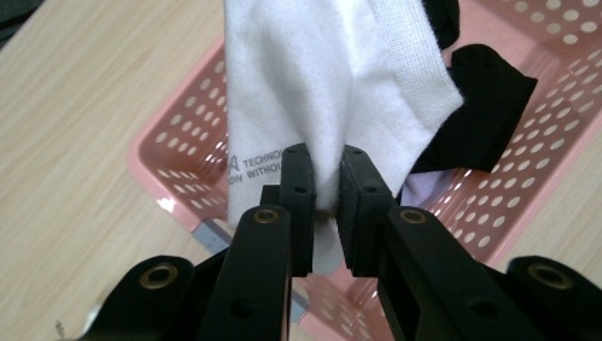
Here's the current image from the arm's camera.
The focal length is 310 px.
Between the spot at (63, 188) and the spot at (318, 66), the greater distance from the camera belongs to the spot at (63, 188).
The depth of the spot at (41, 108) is 283 millimetres.
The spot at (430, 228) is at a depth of 71 millimetres.
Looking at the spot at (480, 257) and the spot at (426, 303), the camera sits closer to the spot at (426, 303).
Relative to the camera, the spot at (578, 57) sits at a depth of 245 millimetres.
